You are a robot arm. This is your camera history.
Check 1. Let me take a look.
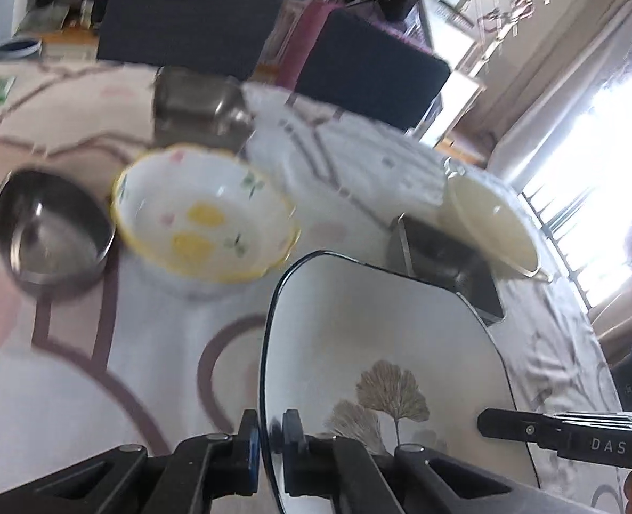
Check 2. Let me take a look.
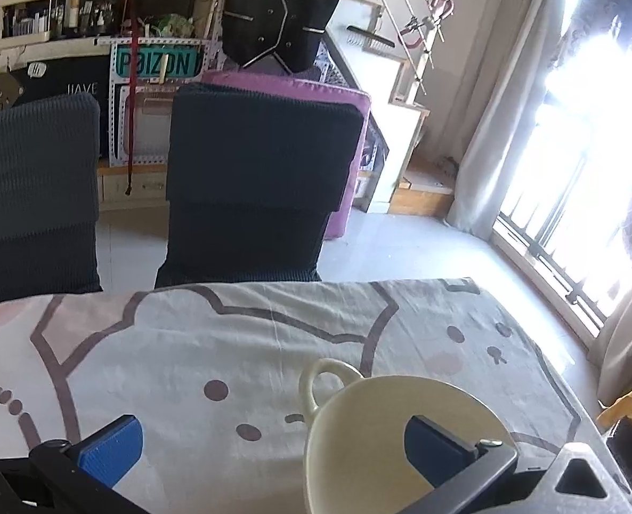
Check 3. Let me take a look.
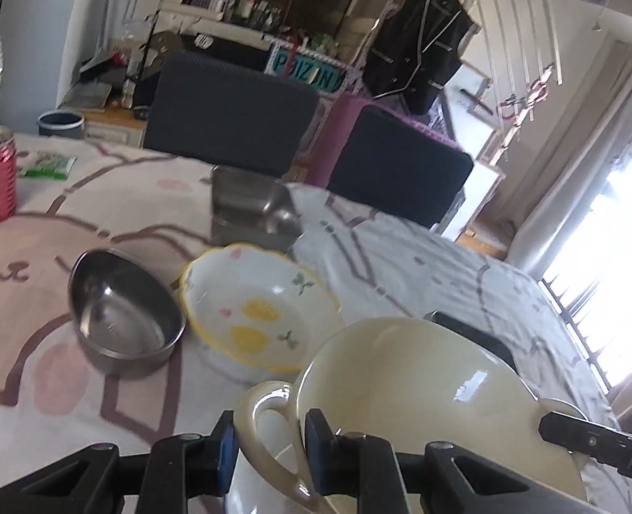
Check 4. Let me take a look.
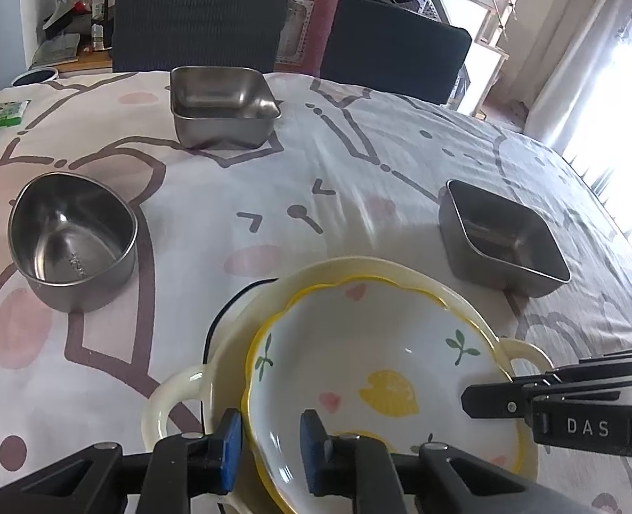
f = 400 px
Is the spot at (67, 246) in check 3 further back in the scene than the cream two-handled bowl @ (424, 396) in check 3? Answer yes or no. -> Yes.
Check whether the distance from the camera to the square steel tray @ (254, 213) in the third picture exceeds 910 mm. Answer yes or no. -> No.
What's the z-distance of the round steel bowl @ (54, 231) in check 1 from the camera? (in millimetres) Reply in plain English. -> The round steel bowl @ (54, 231) in check 1 appears at a camera distance of 268 mm.
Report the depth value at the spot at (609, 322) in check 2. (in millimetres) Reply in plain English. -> From where the picture was taken, the spot at (609, 322) in check 2 is about 1794 mm away.
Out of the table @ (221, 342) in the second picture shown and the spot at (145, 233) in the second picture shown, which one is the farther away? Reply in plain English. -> Out of the table @ (221, 342) in the second picture shown and the spot at (145, 233) in the second picture shown, the one further from the camera is the spot at (145, 233) in the second picture shown.
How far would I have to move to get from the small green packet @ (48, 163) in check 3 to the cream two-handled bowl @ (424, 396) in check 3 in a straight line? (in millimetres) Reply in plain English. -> The actual distance between the small green packet @ (48, 163) in check 3 and the cream two-handled bowl @ (424, 396) in check 3 is close to 520 mm.
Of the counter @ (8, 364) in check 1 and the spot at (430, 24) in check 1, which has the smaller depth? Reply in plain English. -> Of the counter @ (8, 364) in check 1 and the spot at (430, 24) in check 1, the shallower in depth is the counter @ (8, 364) in check 1.
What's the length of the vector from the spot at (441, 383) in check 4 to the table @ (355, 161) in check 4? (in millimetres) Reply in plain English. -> The direct distance between the spot at (441, 383) in check 4 and the table @ (355, 161) in check 4 works out to 288 mm.
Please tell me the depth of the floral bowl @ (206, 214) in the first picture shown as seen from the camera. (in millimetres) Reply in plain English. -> The image puts the floral bowl @ (206, 214) in the first picture shown at a depth of 343 mm.
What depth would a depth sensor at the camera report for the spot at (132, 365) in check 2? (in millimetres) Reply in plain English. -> Seen from the camera, the spot at (132, 365) in check 2 lies at a depth of 294 mm.
